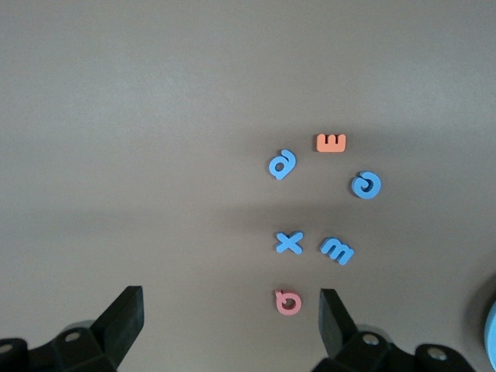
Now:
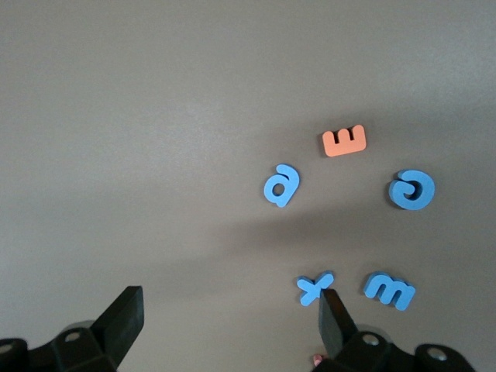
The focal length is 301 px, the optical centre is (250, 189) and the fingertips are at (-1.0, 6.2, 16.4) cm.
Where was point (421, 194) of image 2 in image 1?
[371, 189]
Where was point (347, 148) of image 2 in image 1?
[332, 148]
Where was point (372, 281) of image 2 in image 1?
[327, 242]
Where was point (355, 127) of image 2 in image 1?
[340, 135]
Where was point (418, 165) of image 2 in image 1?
[374, 170]
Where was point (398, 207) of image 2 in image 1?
[355, 195]
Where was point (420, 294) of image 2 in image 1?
[356, 255]
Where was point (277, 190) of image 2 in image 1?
[278, 167]
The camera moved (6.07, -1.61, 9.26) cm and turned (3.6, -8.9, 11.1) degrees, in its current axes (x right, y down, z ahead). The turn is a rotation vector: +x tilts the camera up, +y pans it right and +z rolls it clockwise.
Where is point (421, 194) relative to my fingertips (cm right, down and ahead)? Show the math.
Match in image 1: (371, 189)
Lens distortion: small, but there's too little parallax to triangulate reliably
Depth ~ 23.8 cm
Right of the camera = (x - centre x) * depth / focal length = (421 - 250) * 23.8 / 301 = 13.5 cm
Down from the camera = (y - centre y) * depth / focal length = (194 - 189) * 23.8 / 301 = 0.4 cm
From the fingertips = (right, down, depth) - fingertips = (13.5, 0.4, 23.8) - (-1.0, 6.2, 16.4) = (14.5, -5.8, 7.4) cm
If I closed now, would that point be between the fingertips? no
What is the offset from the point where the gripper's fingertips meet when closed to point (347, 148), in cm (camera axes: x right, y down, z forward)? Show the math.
Match in image 1: (332, 148)
Lens distortion: small
With the camera's turn undone = (332, 148) rotated by (-3.6, 8.9, -11.1) degrees = (375, 145)
Disparity in x = 375 - 347 = 28 px
Pixels from centre = 375 - 250 = 125 px
Depth = (focal length * move right - pixels from centre * move ahead) / disparity = (301 * 6.07 - 125 * 9.26) / 28 = (1827.07 - 1157.5) / 28 = 669.57 / 28 = 23.9 cm
Right of the camera = (x - centre x) * depth / focal length = (347 - 250) * 23.9 / 301 = 7.7 cm
Down from the camera = (y - centre y) * depth / focal length = (148 - 189) * 23.9 / 301 = -3.3 cm
From the fingertips = (right, down, depth) - fingertips = (7.7, -3.3, 23.9) - (-1.0, 6.2, 16.4) = (8.7, -9.5, 7.5) cm
If I closed now, would that point be between the fingertips? no
